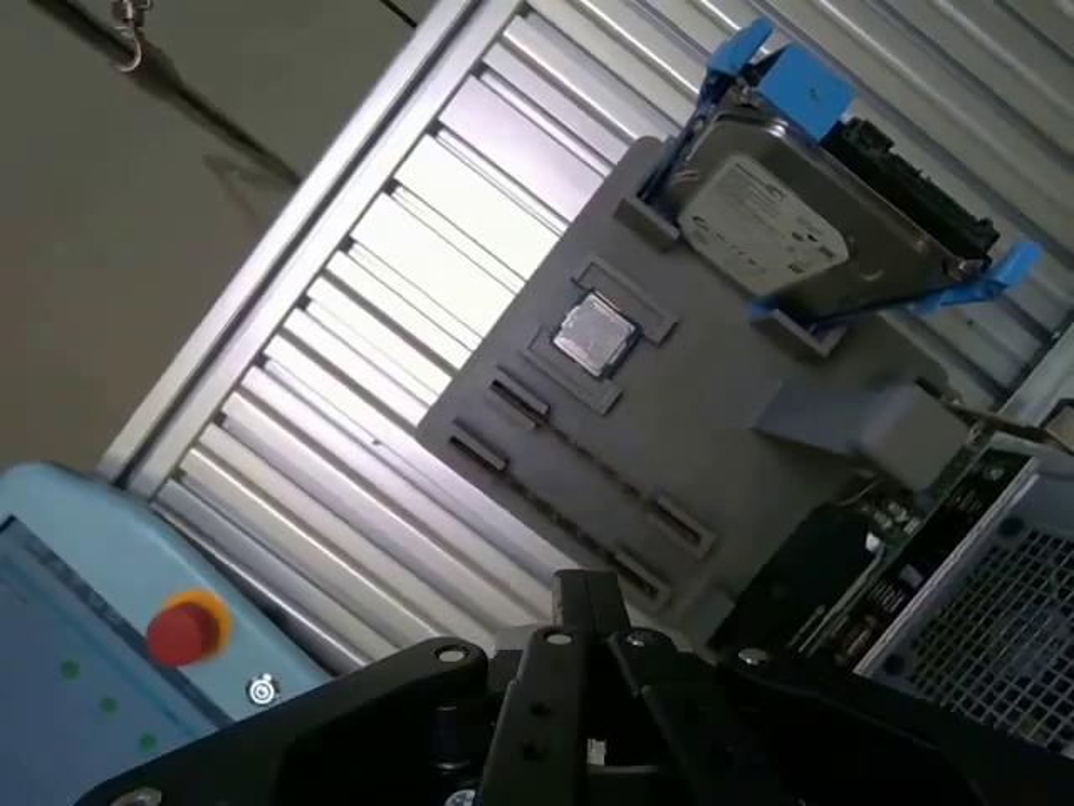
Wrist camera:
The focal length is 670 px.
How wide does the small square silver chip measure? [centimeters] I'd put it at 3.5 cm.
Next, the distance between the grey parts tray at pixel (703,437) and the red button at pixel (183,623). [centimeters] Straight line: 27.9 cm.
